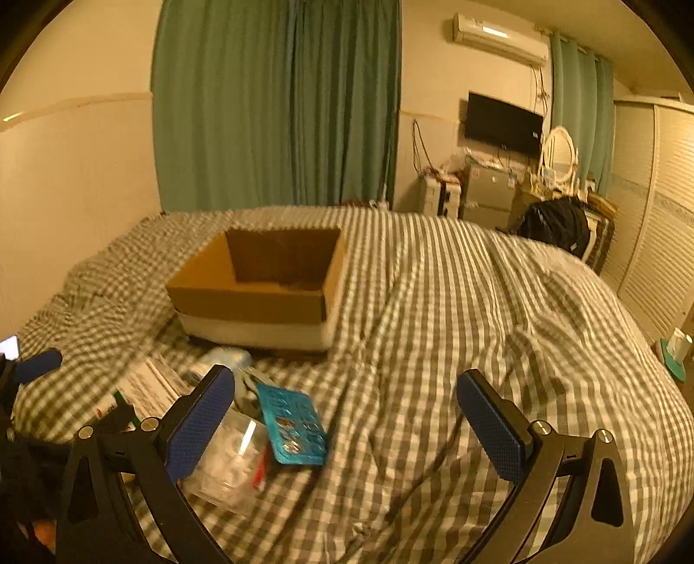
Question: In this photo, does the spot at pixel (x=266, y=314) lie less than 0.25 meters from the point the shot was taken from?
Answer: No.

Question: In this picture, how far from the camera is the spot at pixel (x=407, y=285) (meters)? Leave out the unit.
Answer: 0.461

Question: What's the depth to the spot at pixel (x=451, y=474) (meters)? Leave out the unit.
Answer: 0.180

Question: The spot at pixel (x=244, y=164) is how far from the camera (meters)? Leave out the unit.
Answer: 1.442

